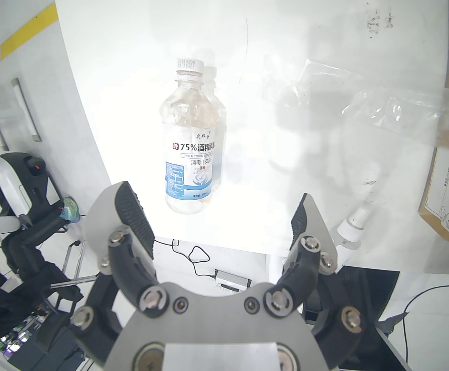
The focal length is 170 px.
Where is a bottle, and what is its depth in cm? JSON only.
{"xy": [189, 116], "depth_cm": 17.8}
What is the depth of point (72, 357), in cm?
341.1
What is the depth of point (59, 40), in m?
0.871
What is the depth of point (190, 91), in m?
0.183
